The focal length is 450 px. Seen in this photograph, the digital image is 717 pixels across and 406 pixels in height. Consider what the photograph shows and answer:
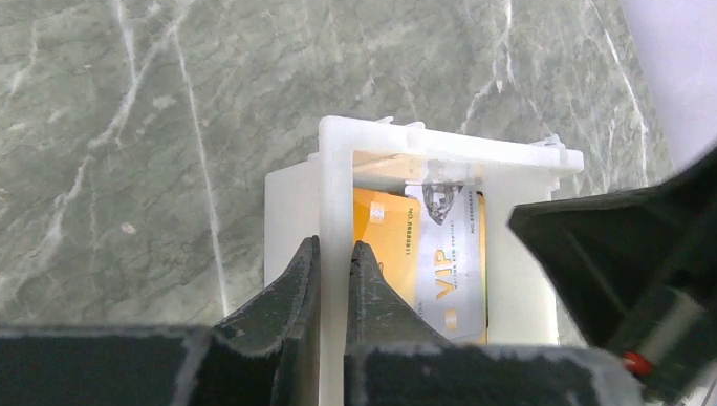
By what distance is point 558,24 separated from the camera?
346 mm

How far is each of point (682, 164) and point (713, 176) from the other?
38.7cm

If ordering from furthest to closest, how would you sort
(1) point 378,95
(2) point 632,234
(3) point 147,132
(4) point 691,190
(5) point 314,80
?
(1) point 378,95 → (5) point 314,80 → (3) point 147,132 → (2) point 632,234 → (4) point 691,190

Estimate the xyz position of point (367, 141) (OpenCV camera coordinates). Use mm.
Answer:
(3, -20, 149)

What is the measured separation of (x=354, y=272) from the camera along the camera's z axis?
0.116 metres

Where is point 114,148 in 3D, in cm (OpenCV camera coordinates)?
(-9.7, -2.2, 18.0)

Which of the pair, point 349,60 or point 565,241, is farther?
point 349,60

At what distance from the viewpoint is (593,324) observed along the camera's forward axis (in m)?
0.177

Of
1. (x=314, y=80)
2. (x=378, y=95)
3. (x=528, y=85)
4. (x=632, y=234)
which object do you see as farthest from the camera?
(x=528, y=85)

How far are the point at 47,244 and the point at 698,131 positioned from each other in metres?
0.541

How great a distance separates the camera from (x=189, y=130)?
19.6 centimetres

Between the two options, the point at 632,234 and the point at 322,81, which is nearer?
the point at 632,234

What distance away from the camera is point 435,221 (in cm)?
23.8

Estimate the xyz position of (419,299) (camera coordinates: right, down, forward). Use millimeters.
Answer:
(31, 49, 231)

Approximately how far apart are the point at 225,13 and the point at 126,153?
7.9 centimetres

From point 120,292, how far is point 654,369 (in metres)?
0.192

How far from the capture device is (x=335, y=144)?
0.466ft

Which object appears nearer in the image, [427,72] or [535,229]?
[535,229]

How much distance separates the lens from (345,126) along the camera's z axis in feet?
0.475

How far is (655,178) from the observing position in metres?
0.413

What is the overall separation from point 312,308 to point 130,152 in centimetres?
13.2

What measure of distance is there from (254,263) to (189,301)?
0.032 m

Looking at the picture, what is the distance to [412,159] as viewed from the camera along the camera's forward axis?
0.172 m
